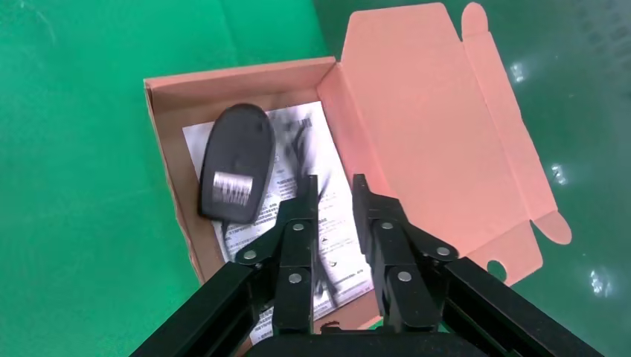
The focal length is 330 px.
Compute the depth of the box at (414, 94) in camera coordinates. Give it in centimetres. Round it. It's about 34 centimetres away.
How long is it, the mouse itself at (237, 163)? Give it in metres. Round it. It measures roughly 0.10 metres.
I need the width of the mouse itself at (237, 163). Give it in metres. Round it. Roughly 0.06 metres.
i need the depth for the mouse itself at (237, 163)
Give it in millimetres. Approximately 270 millimetres.
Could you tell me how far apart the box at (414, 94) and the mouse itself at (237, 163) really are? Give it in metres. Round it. About 0.19 metres apart.
